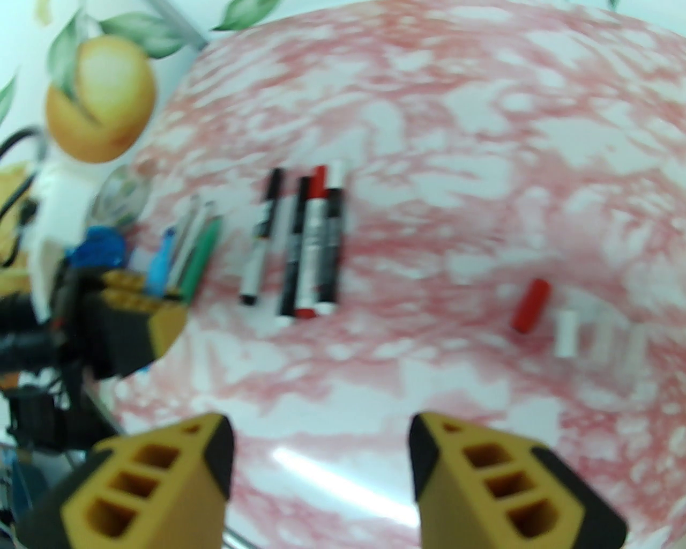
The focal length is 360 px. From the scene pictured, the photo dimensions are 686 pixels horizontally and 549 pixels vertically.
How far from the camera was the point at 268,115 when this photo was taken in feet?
1.408

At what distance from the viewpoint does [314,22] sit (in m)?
0.480

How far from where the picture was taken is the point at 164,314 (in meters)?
0.216

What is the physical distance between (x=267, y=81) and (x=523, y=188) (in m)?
0.378

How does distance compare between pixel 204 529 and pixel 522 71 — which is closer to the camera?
pixel 204 529

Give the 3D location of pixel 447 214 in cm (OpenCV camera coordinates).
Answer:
(10.1, -3.6, 27.4)

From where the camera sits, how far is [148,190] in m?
0.505

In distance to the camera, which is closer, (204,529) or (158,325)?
(204,529)

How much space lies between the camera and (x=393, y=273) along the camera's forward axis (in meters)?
0.279

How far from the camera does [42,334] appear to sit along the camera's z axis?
174 millimetres

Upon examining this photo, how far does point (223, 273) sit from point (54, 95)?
538 millimetres

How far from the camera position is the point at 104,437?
0.364 m

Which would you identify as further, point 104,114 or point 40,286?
point 104,114

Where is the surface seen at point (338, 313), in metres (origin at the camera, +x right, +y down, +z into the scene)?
(0.014, 0.044, 0.288)

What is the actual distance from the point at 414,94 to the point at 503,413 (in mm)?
307

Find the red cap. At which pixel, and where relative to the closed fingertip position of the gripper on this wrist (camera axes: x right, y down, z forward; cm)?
(531,312), offset (13.8, -1.3, 11.7)

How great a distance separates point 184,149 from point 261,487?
0.464 metres

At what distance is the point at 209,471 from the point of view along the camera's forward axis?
71mm
